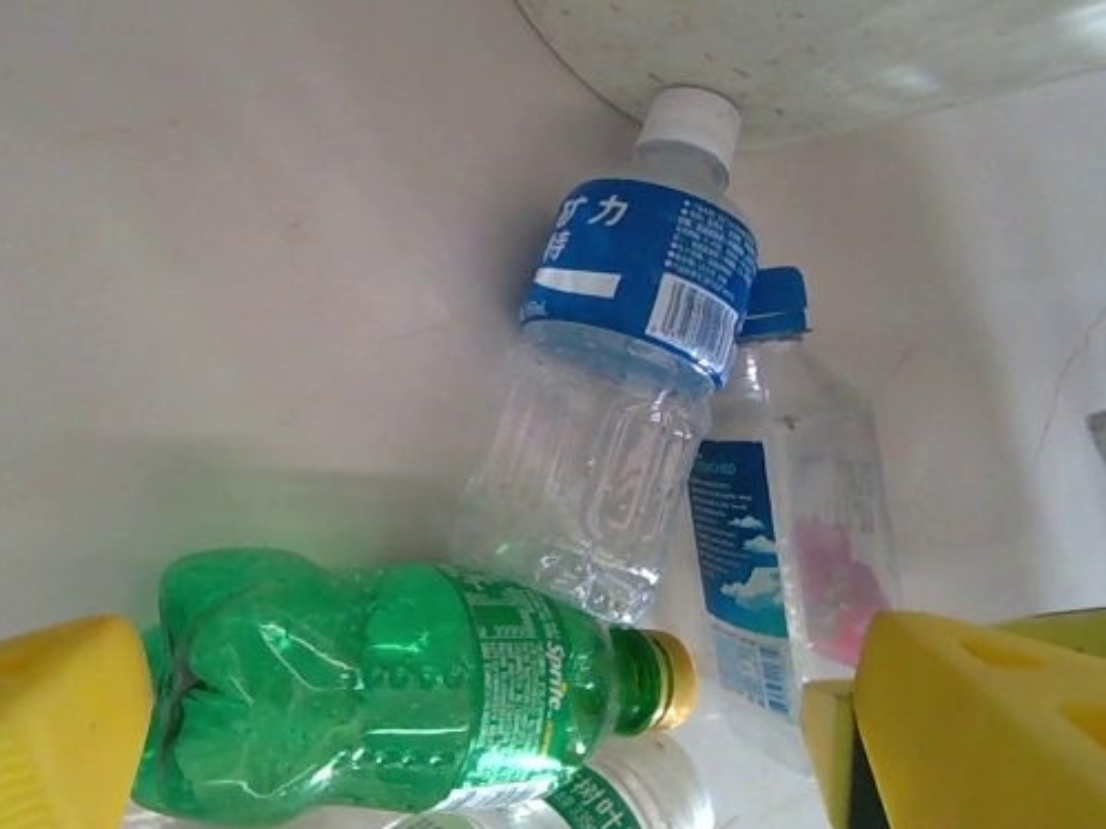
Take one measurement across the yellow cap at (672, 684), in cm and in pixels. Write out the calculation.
True size ≈ 2.7 cm
Endpoints: (670, 636), (675, 729)
Size in pixels = √((675 - 670)² + (729 - 636)²) = 93 px
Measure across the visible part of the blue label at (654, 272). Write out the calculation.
True size ≈ 5.9 cm
Endpoints: (549, 241), (746, 300)
Size in pixels = √((746 - 549)² + (300 - 241)²) = 206 px
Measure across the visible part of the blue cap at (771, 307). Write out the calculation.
True size ≈ 2.2 cm
Endpoints: (770, 269), (773, 336)
Size in pixels = √((773 - 770)² + (336 - 269)²) = 67 px
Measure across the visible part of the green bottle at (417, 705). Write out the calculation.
True size ≈ 5.5 cm
Endpoints: (408, 809), (430, 566)
Size in pixels = √((430 - 408)² + (809 - 566)²) = 244 px
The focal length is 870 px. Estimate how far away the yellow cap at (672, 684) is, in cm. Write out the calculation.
Depth = focal length · true size / size in pixels = 870 · 2.7 / 93 = 25.3 cm
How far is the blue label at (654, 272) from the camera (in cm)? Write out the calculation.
Depth = focal length · true size / size in pixels = 870 · 5.9 / 206 = 24.9 cm
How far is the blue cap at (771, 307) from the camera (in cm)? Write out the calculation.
Depth = focal length · true size / size in pixels = 870 · 2.2 / 67 = 28.6 cm
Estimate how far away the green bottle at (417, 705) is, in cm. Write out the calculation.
Depth = focal length · true size / size in pixels = 870 · 5.5 / 244 = 19.6 cm
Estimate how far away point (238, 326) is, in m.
0.243
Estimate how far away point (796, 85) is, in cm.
25.5
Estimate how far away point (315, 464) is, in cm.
25.1
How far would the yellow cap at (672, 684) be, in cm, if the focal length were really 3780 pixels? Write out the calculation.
Depth = focal length · true size / size in pixels = 3780 · 2.7 / 93 = 109.7 cm
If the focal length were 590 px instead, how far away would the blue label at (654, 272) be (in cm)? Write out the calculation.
Depth = focal length · true size / size in pixels = 590 · 5.9 / 206 = 16.9 cm
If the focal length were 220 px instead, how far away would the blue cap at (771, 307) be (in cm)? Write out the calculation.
Depth = focal length · true size / size in pixels = 220 · 2.2 / 67 = 7.2 cm
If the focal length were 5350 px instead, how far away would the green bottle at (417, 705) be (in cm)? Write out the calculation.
Depth = focal length · true size / size in pixels = 5350 · 5.5 / 244 = 120.6 cm
